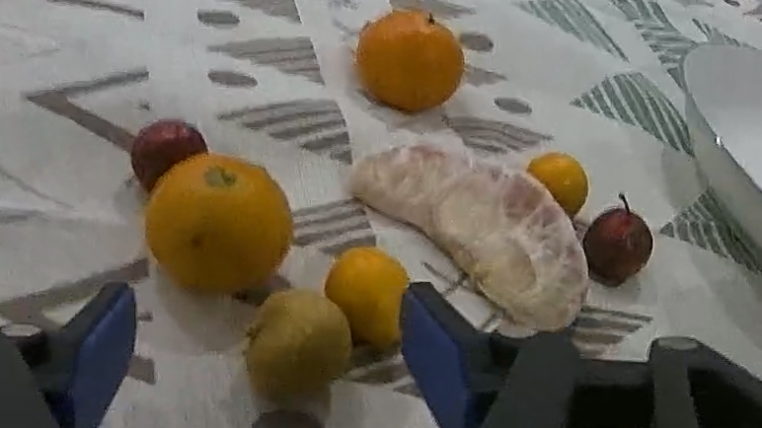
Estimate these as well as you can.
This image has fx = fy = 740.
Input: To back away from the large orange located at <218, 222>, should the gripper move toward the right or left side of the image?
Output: Right.
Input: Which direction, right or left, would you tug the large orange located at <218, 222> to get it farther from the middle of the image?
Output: Left.
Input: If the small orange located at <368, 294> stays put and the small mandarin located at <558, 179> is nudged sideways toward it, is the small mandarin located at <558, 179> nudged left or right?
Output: Left.
